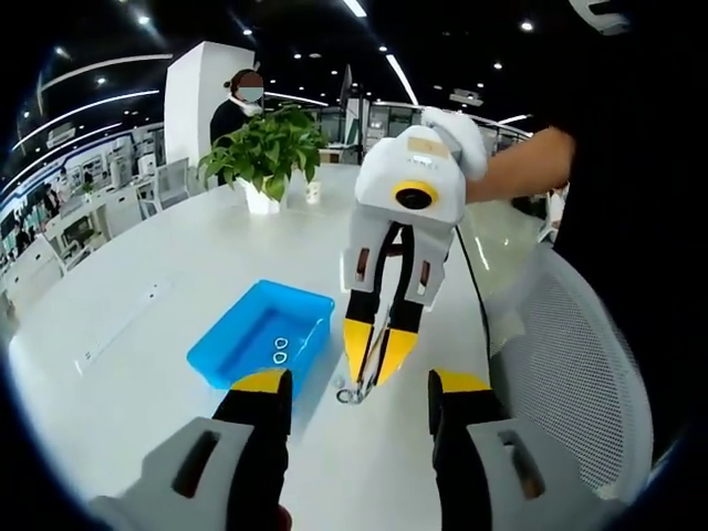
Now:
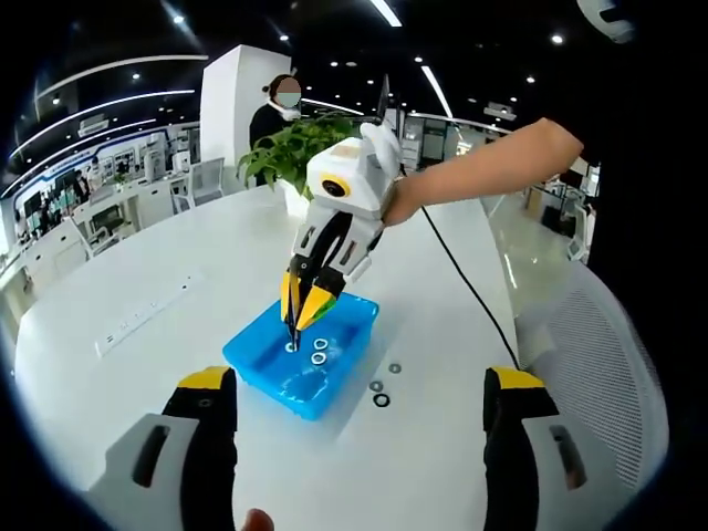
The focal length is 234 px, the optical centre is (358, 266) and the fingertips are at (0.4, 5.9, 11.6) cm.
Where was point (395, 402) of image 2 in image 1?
[358, 397]
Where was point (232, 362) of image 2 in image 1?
[196, 367]
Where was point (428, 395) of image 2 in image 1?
[391, 389]
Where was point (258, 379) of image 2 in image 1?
[222, 383]
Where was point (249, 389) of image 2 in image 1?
[215, 393]
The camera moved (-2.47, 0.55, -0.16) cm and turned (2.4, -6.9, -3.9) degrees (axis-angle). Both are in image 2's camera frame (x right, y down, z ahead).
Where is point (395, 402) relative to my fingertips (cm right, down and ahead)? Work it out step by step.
Same point in image 1: (358, 397)
Lens distortion: too large to triangulate
Depth by eye: about 22.9 cm
Right of the camera: about 4.2 cm
Down from the camera: about 15.2 cm
Offset = (right, down, depth) - fingertips = (4.2, 15.2, 22.9) - (0.4, 5.9, 11.6) = (3.8, 9.3, 11.3) cm
Would the fingertips close on that exact spot? no
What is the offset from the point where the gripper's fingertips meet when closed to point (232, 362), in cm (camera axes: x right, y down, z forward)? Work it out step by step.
Same point in image 1: (196, 367)
Lens distortion: too large to triangulate
Depth by eye: about 20.3 cm
Right of the camera: about -13.0 cm
Down from the camera: about 9.9 cm
Offset = (right, down, depth) - fingertips = (-13.0, 9.9, 20.3) - (0.4, 5.9, 11.6) = (-13.4, 4.0, 8.7) cm
Would the fingertips close on that exact spot? no
